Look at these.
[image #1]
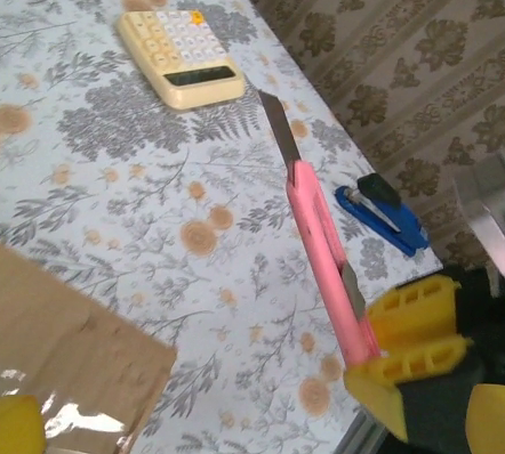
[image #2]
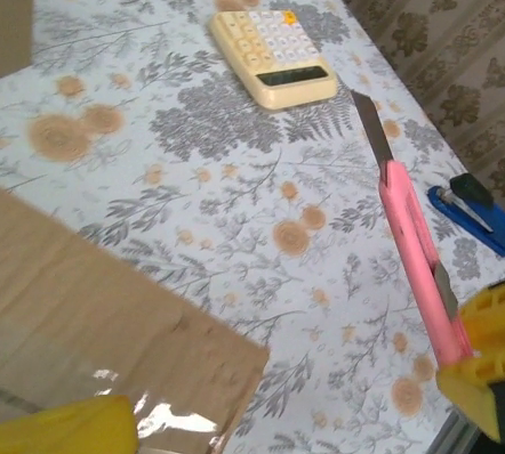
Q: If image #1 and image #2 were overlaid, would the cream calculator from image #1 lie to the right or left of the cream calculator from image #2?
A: Left
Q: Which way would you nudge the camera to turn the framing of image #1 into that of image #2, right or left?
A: Left
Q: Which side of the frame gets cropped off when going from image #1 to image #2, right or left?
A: Right
